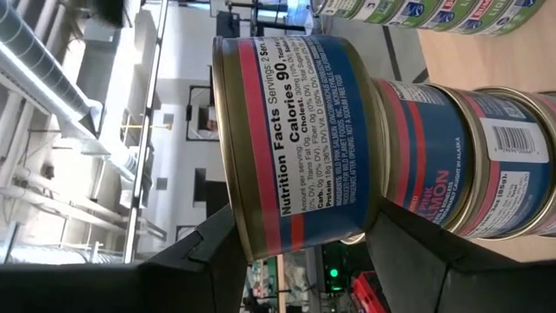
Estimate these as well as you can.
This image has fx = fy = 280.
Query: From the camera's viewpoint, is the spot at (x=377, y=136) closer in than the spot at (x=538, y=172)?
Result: Yep
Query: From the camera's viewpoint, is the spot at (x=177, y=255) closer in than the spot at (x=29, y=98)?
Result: Yep
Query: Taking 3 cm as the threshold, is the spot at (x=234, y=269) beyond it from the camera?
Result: Yep
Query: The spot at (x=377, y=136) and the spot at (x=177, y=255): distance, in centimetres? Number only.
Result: 6.3
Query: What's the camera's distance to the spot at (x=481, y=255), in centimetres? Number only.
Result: 6.0
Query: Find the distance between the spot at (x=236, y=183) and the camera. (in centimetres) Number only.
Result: 7.8
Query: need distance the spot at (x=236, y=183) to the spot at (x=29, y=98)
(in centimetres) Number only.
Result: 296.6
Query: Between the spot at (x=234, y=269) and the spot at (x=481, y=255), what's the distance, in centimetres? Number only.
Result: 5.9
